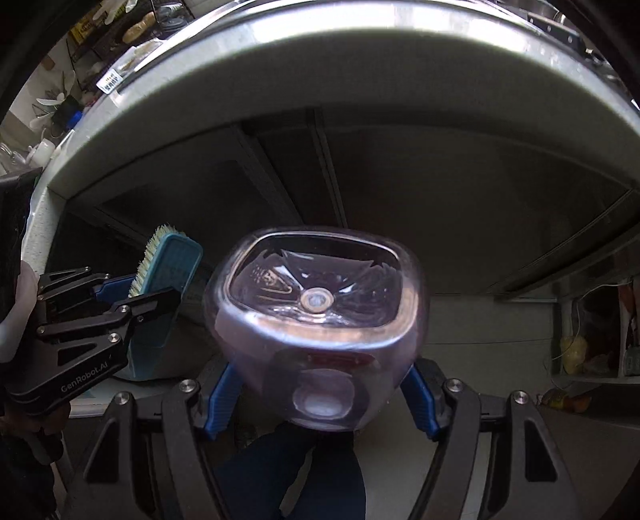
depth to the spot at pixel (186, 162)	19 cm
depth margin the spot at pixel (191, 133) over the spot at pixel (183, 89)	5 cm
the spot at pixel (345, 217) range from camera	31 cm
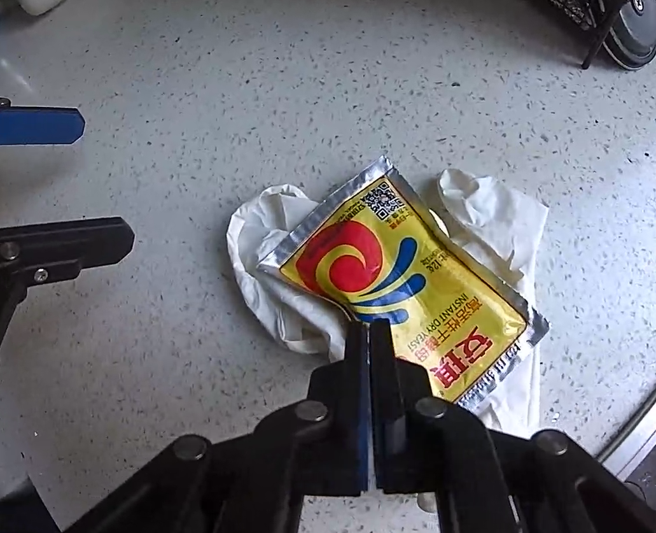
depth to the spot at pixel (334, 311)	22 cm
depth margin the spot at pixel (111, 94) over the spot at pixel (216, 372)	6 cm
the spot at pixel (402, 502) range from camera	21 cm
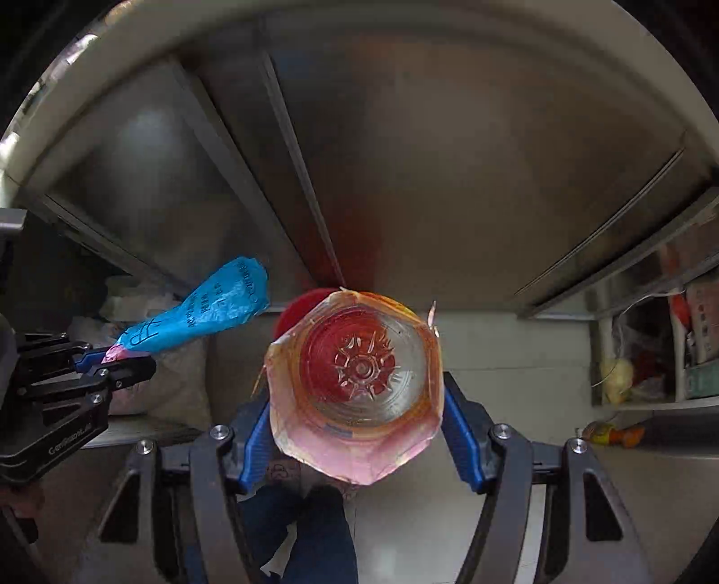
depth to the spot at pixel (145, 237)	32 cm
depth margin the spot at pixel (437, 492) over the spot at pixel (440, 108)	44 cm
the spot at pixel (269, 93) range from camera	14 cm
